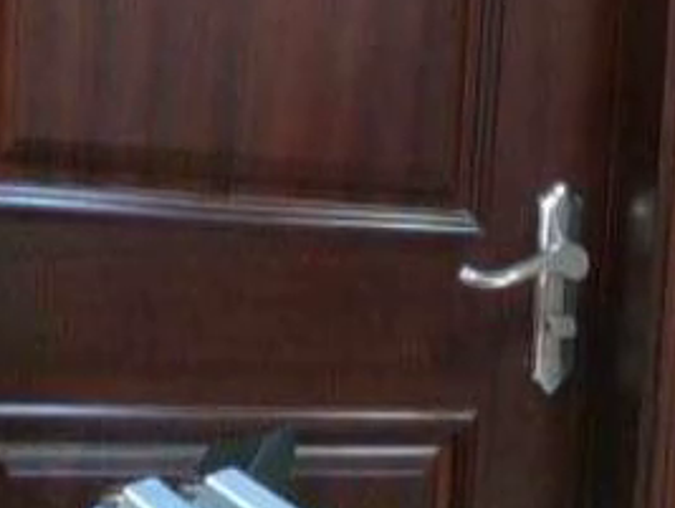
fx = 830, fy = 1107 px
- Distance, the surface at <39, 26> to the door located at <238, 64>?
- 0.171 metres.
- The door located at <238, 64> is how far from the camera?
- 0.768 metres.
- What's the z-distance of the surface at <261, 135> from the camera?
- 0.776 metres.
- does the camera sit more than 1.5 metres from the surface at <554, 506>
(yes/no)
- No.
- Depth to the surface at <61, 69>, please.
- 0.758 metres.
